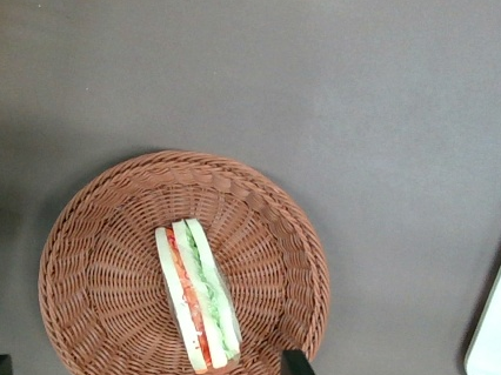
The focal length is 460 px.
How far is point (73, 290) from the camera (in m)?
0.487
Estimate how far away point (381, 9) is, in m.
0.454
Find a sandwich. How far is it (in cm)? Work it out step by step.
Position in the image: (198, 290)
Endpoints: (174, 222), (224, 373)
Size in the image = sqrt((224 - 174)**2 + (373 - 222)**2) = 159 px
True size ~ 15.1 cm
Depth = focal length * true size / size in the image = 460 * 15.1 / 159 = 43.7 cm
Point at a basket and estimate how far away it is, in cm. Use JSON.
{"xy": [104, 294], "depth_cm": 50.1}
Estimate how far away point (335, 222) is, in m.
0.493
